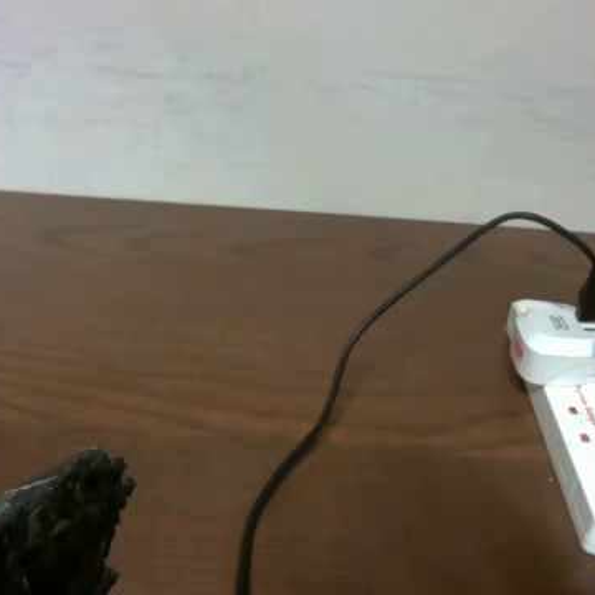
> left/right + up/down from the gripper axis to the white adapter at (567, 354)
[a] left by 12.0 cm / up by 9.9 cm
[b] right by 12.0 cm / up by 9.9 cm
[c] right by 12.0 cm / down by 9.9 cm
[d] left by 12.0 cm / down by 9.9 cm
c
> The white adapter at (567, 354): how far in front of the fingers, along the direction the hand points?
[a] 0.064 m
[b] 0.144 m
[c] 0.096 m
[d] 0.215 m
d
